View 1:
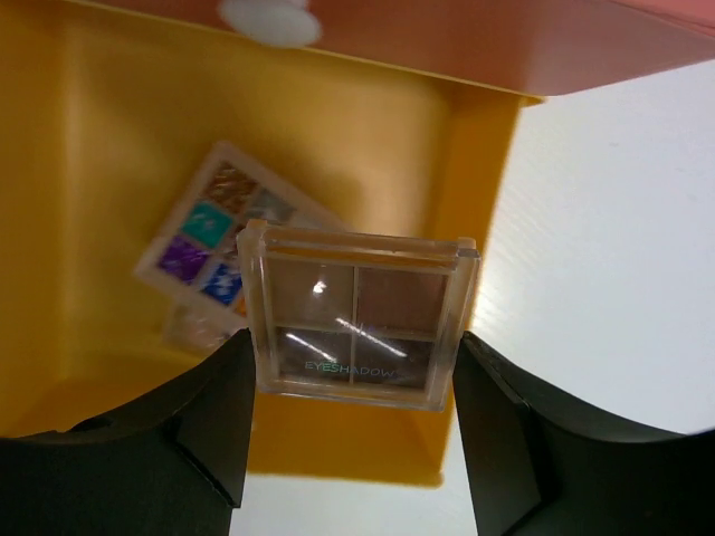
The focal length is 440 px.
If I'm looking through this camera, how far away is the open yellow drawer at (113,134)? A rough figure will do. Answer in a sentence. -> The depth is 195 mm.
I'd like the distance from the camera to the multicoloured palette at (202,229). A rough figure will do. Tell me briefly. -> Roughly 197 mm.
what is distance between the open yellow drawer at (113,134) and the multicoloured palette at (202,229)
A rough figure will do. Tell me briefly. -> About 59 mm, straight-line.
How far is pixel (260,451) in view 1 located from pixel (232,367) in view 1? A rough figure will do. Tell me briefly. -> 94 mm or so.
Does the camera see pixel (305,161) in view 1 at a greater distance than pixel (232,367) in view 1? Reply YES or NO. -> YES
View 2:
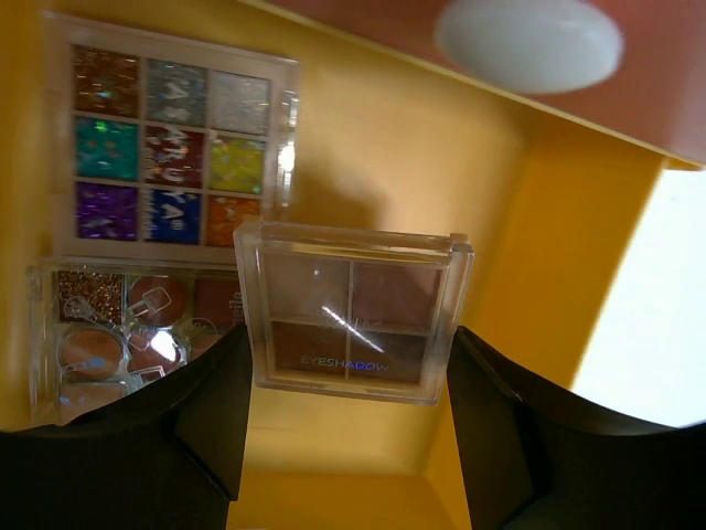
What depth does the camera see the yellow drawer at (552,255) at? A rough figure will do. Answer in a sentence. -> It's 162 mm away.
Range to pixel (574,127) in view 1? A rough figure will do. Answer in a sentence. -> Pixel (574,127) in view 1 sits about 235 mm away.
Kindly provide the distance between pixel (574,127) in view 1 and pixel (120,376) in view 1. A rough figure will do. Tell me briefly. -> Just about 271 mm.
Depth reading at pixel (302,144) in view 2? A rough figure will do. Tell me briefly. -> About 155 mm from the camera.
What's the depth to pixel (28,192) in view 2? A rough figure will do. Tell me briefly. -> 134 mm or so.
